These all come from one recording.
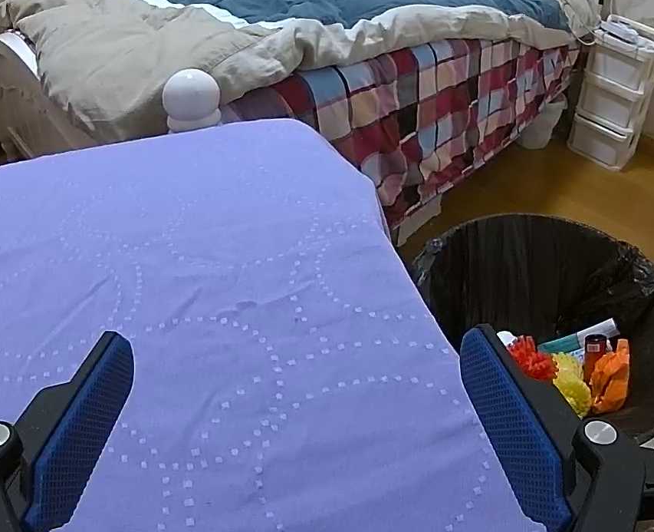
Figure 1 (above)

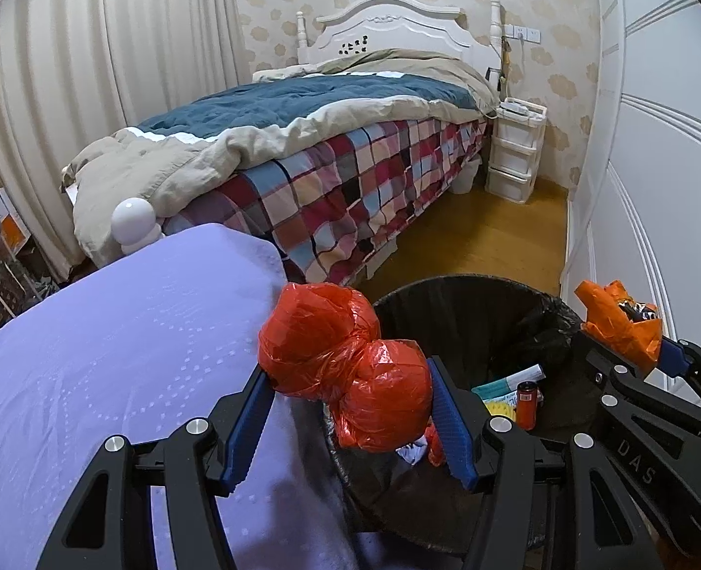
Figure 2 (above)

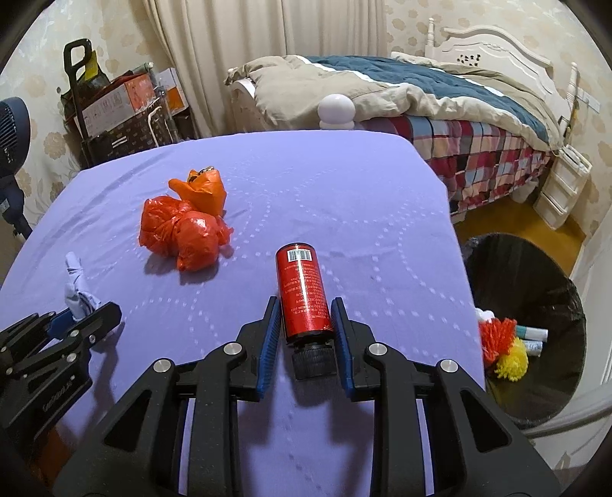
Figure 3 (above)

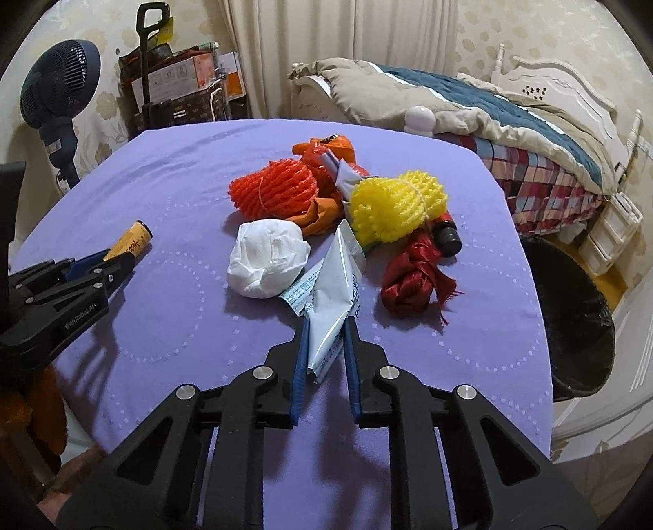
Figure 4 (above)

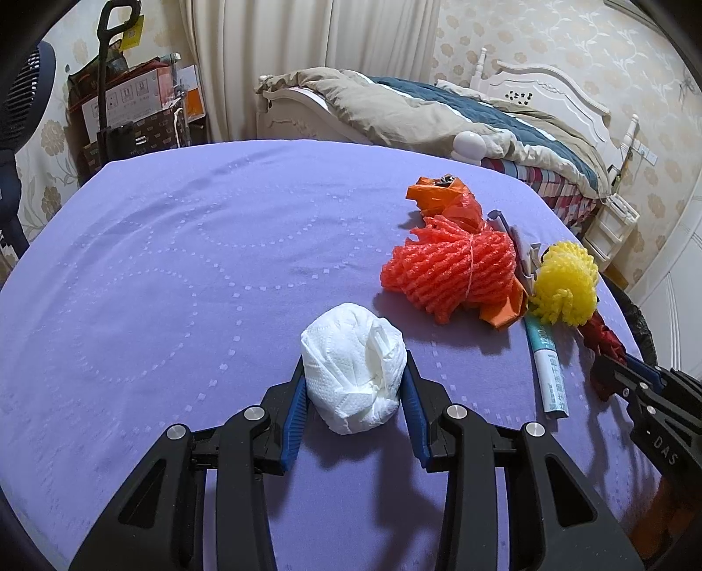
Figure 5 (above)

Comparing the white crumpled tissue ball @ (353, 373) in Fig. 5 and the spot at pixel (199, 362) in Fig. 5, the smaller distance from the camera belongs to the white crumpled tissue ball @ (353, 373) in Fig. 5.
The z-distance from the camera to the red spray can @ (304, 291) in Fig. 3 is 0.11 metres.
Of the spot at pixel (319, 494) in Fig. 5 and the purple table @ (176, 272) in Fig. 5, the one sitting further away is the purple table @ (176, 272) in Fig. 5.
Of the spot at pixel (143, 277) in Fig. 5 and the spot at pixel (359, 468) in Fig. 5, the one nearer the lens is the spot at pixel (359, 468) in Fig. 5.
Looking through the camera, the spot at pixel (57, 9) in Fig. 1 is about 0.75 metres away.
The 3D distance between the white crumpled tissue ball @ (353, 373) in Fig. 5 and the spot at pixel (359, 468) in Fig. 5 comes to 0.05 metres.
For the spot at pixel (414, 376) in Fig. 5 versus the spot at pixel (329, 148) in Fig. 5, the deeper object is the spot at pixel (329, 148) in Fig. 5.
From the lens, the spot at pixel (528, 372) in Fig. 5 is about 0.14 metres away.
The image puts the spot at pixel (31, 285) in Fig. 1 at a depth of 0.27 metres.
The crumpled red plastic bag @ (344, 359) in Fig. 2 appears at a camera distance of 0.10 metres.
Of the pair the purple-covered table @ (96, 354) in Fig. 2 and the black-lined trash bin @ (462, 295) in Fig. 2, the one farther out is the black-lined trash bin.
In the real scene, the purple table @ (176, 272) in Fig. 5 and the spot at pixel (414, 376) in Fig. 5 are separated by 0.17 metres, point to point.
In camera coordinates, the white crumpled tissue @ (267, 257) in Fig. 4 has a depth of 0.15 metres.
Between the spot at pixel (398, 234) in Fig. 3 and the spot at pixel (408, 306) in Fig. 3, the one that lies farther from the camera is the spot at pixel (398, 234) in Fig. 3.
